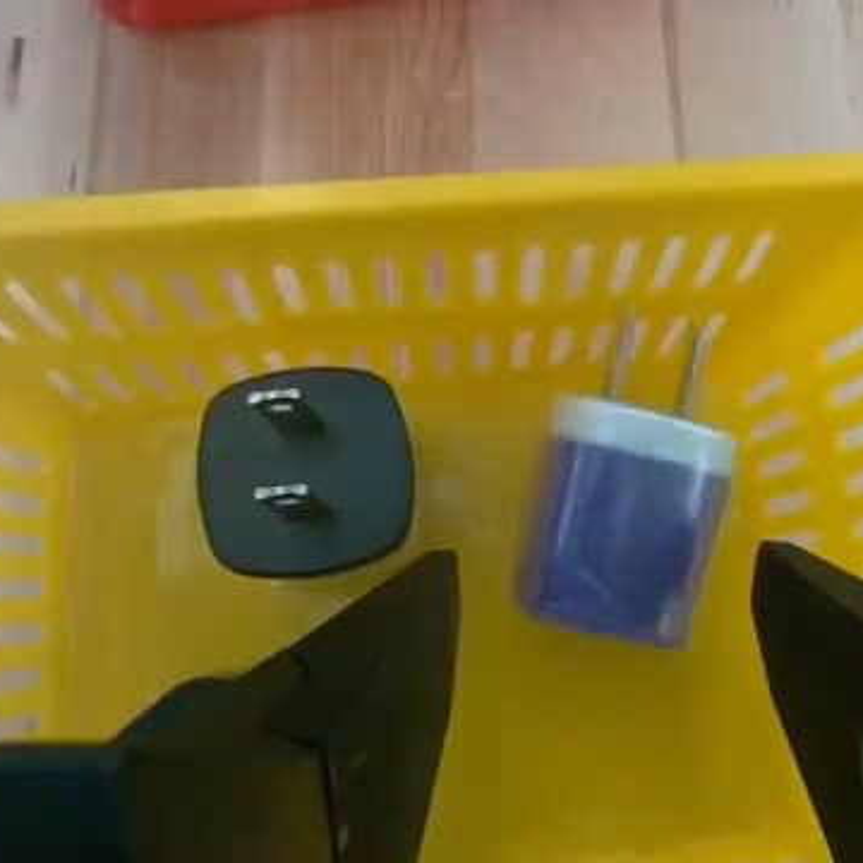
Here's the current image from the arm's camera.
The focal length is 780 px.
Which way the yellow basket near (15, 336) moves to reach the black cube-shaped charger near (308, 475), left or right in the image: right.
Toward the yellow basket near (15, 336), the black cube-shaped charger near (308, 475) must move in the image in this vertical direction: up.
